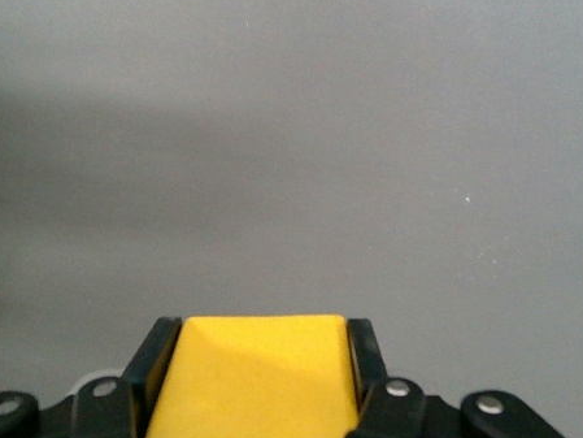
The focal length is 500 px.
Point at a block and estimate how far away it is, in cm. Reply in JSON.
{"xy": [255, 406], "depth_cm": 11.9}
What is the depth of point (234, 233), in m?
0.618
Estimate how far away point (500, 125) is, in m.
0.535
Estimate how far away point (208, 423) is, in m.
0.115
